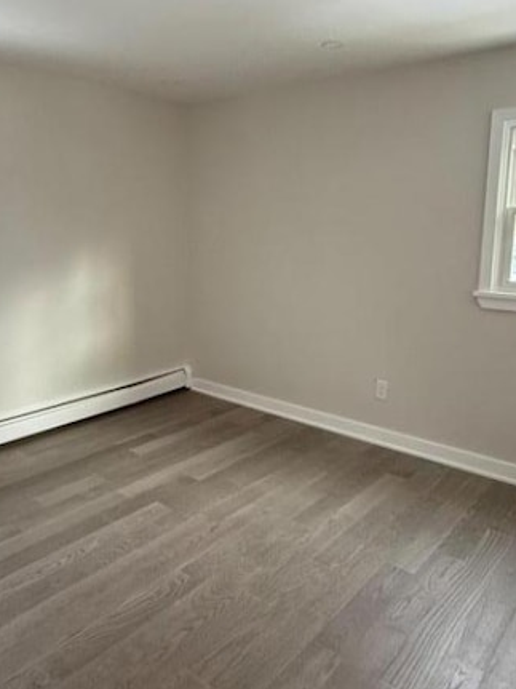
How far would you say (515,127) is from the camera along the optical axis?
10.0 feet

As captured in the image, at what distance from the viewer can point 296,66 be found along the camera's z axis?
3.39 meters

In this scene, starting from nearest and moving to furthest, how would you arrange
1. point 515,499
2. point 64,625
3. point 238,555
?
point 64,625 < point 238,555 < point 515,499

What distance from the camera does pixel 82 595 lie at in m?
2.20

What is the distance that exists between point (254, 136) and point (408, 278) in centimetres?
162

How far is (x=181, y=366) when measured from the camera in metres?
4.86

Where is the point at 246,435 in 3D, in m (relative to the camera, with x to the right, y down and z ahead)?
(-0.10, 0.64, 3.91)

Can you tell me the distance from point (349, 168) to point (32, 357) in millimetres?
2547

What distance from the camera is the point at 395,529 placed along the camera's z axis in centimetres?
278

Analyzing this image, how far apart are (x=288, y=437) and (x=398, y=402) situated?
0.80 metres

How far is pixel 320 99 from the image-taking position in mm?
3703

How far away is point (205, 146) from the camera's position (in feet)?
14.4

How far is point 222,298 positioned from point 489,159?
7.45ft

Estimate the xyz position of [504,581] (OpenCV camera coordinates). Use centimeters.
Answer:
(103, 100, 245)

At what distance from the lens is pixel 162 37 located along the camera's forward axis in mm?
2790

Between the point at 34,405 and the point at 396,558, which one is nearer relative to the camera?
the point at 396,558

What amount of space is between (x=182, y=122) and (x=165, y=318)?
168 cm

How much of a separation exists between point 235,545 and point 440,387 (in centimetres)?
170

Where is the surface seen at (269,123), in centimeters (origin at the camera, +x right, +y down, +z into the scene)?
(7, -167, 398)

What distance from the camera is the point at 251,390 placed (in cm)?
452

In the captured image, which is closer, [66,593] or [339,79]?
[66,593]

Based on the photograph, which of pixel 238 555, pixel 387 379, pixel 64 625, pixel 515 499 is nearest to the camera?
pixel 64 625
